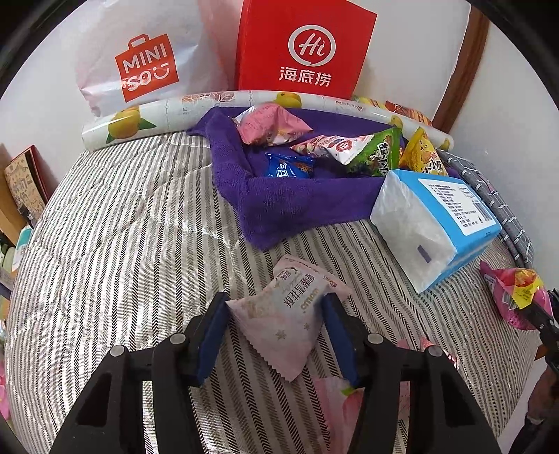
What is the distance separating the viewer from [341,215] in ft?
0.58

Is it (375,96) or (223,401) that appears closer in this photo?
(223,401)

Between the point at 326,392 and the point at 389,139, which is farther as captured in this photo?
the point at 389,139

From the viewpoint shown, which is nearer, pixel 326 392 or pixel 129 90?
pixel 326 392

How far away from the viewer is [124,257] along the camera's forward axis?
0.442ft

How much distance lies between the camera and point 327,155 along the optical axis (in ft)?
0.59

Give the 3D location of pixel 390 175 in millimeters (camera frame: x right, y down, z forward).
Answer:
(94, -53, 151)

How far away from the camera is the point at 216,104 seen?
253 millimetres

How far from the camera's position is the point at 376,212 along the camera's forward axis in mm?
177

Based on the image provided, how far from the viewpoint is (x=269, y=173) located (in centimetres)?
19.2

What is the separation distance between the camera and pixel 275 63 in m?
0.27

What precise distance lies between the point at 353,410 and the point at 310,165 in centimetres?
21.2

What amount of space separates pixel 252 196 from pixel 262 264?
46mm

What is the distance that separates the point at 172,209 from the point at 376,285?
17.8 centimetres

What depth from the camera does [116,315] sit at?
0.11 m

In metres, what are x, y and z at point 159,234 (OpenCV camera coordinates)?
(-0.092, -0.005, 0.153)

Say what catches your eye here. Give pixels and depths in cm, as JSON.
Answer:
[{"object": "fruit-print roll", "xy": [178, 113], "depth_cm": 24.2}, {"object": "purple cloth tray", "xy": [297, 202], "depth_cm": 14.7}, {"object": "pale pink snack packet", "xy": [286, 314], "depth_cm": 11.2}]

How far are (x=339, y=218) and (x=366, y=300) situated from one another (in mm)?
74
